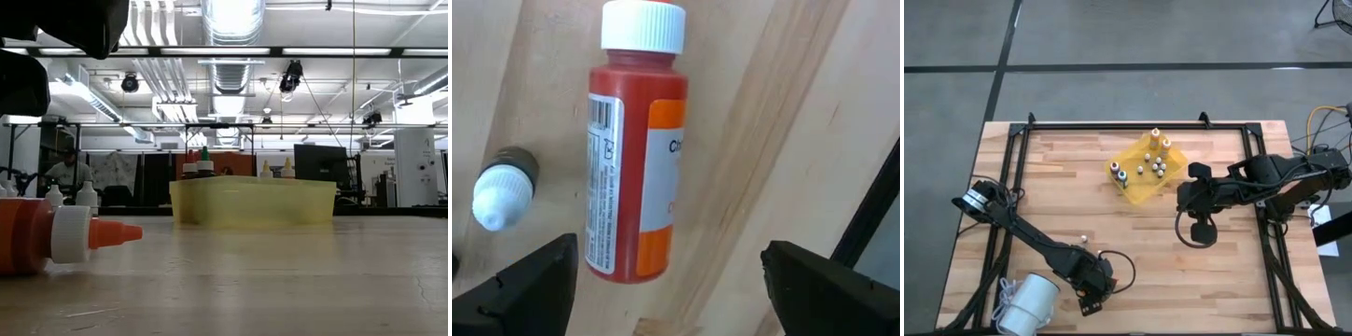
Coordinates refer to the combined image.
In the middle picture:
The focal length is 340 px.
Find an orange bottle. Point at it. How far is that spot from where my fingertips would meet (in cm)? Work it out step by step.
Where the fingertips would meet: pixel (675, 251), depth ~ 11.0 cm
Orange bottle: pixel (633, 148), depth ~ 10.8 cm
Ahead = object depth - fingertip depth = 10.8 - 11.0 = -0.2 cm
Right of the fingertips ~ -1.4 cm
Down from the fingertips ~ -3.3 cm
Total distance = sqrt(ahead**2 + right**2 + down**2) = sqrt((-0.2)**2 + (-1.4)**2 + (-3.3)**2) = 3.6 cm
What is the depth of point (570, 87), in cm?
13.0
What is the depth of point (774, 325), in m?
0.20
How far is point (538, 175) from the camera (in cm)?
13.3
